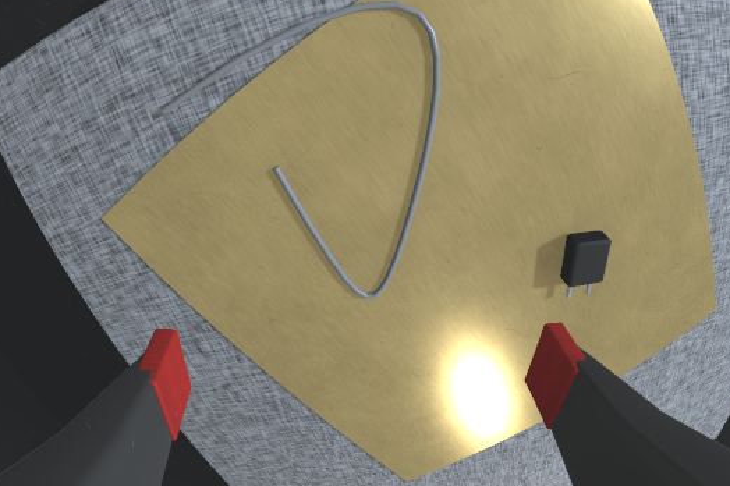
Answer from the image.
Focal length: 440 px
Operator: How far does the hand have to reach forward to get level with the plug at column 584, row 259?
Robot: 7.2 in.
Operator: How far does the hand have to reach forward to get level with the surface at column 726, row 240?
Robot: 7.9 in.
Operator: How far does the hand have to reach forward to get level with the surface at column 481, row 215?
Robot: 8.0 in.
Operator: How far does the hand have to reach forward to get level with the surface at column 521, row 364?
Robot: 8.1 in.
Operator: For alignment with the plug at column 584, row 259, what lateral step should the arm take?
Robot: Right 7.5 in.
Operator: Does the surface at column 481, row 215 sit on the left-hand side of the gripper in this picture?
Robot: No.
